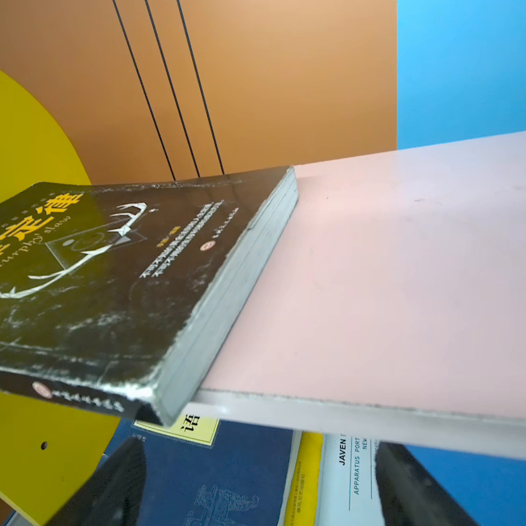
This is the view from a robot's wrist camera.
Suppose a grasp at the current spot misses the yellow label seen at (x=192, y=428). Seen from the camera, which side of the empty grasp is the yellow label seen at (x=192, y=428) on, left or right?
Left

Towing the black book seen at (x=77, y=299) and the yellow label seen at (x=192, y=428) away from the lens together, is the black book seen at (x=77, y=299) the trailing one?
Yes

Is it true that the black book seen at (x=77, y=299) is closer to the camera than the yellow label seen at (x=192, y=428)?
Yes

